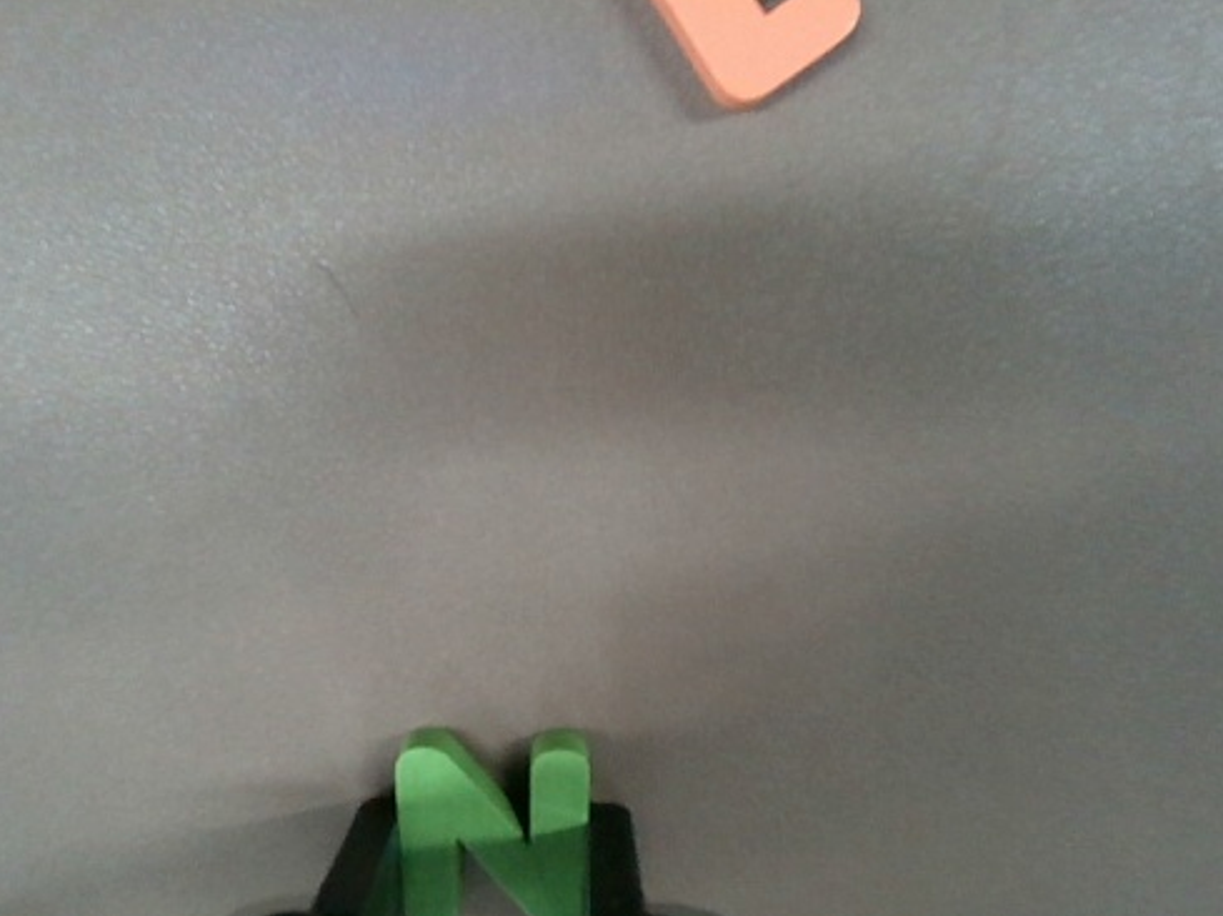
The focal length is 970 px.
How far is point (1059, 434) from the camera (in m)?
0.143
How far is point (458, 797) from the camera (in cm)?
14.6
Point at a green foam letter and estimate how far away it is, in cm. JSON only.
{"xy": [453, 807], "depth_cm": 14.6}
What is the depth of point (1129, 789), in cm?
15.5
